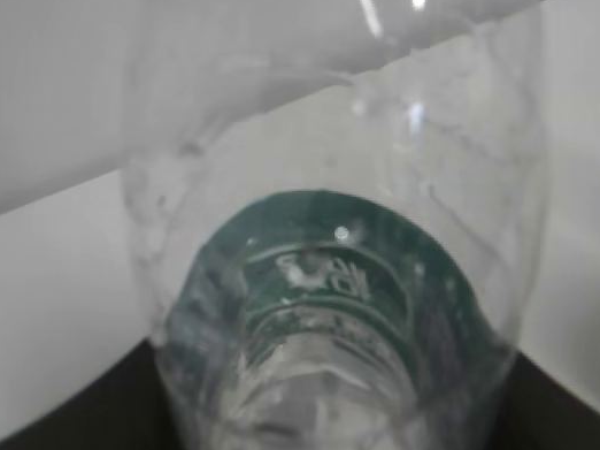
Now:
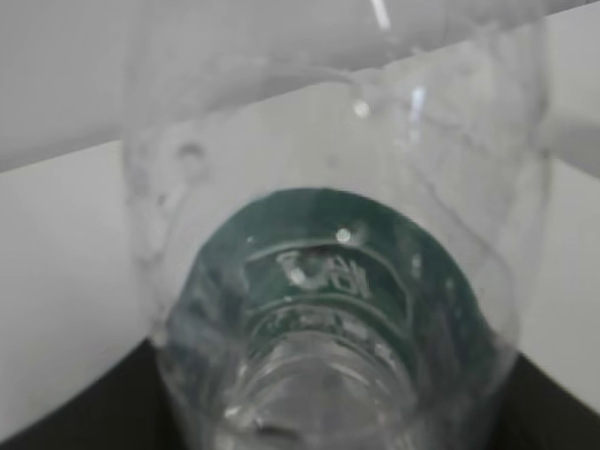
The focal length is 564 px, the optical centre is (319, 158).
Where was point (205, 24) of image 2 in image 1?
[206, 61]
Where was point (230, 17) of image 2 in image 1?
[230, 52]
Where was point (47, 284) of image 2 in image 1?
[81, 337]
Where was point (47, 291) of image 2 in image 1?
[82, 344]
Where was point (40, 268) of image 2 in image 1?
[73, 321]
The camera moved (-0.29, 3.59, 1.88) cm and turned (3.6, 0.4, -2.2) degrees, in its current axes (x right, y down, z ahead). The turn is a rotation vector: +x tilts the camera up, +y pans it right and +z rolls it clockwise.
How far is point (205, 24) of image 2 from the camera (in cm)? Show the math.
Match in image 1: (206, 61)
Lens distortion: small
Corrected for the turn = (206, 61) rotated by (-3.6, -0.4, 2.2) degrees = (206, 93)
Parallax in y = 93 - 24 = 69 px
Pixels from centre = 93 - 158 = -65 px
Depth = (focal length · move down - pixels from centre · move ahead) / parallax = (564 · 3.59 - (-65) · 1.88) / 69 = (2024.76 - (-122.2)) / 69 = 2146.96 / 69 = 31.1 cm
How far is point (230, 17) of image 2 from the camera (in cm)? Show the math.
Match in image 1: (230, 52)
Lens distortion: small
Corrected for the turn = (230, 52) rotated by (-3.6, -0.4, 2.2) degrees = (230, 85)
Parallax in y = 85 - 17 = 68 px
Pixels from centre = 85 - 158 = -73 px
Depth = (focal length · move down - pixels from centre · move ahead) / parallax = (564 · 3.59 - (-73) · 1.88) / 68 = (2024.76 - (-137.24)) / 68 = 2162 / 68 = 31.8 cm
